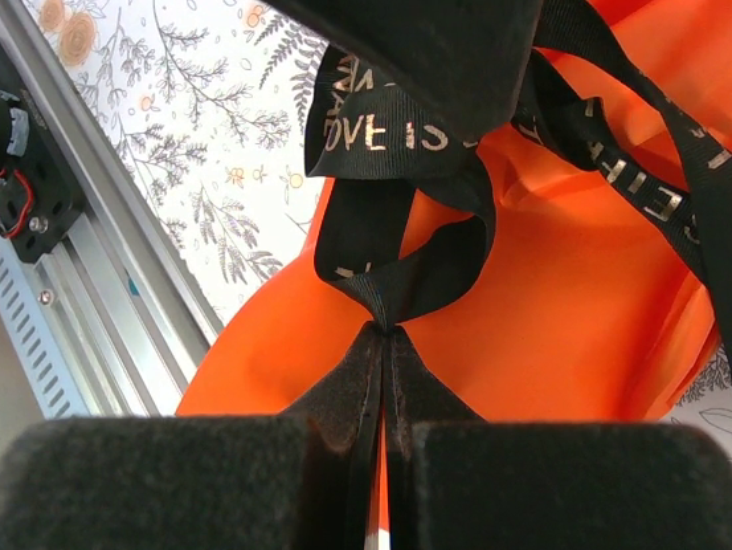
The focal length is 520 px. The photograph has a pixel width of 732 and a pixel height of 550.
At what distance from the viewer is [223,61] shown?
1.045 feet

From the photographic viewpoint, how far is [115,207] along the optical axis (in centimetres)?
35.4

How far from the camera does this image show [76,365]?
36.0 cm

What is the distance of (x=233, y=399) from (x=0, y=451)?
34.5cm

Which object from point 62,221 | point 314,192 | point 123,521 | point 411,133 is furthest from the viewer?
point 62,221

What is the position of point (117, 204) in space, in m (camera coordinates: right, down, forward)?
(-0.166, -0.047, 0.354)

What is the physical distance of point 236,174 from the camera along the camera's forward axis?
308 mm

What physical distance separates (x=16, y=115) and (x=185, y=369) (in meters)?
0.235

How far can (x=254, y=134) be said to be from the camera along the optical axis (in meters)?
0.303

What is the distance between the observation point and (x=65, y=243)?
377 millimetres

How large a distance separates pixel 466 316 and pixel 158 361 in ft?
0.772

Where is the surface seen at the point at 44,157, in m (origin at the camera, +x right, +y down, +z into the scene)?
(-0.229, -0.084, 0.377)

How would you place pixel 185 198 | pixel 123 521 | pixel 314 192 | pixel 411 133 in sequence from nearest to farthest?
pixel 123 521, pixel 411 133, pixel 314 192, pixel 185 198

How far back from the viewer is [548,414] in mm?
152

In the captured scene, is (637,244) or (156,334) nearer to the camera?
(637,244)

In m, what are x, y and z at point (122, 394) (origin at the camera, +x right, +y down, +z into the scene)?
(-0.155, 0.076, 0.339)

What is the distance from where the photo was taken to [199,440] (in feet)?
0.113

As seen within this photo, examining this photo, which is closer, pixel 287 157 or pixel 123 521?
pixel 123 521

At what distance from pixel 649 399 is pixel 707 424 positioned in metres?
0.063

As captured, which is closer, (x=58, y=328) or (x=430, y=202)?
(x=430, y=202)

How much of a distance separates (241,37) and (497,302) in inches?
9.62

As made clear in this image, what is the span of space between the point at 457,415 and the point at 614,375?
0.094 meters

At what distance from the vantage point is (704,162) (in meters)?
0.129
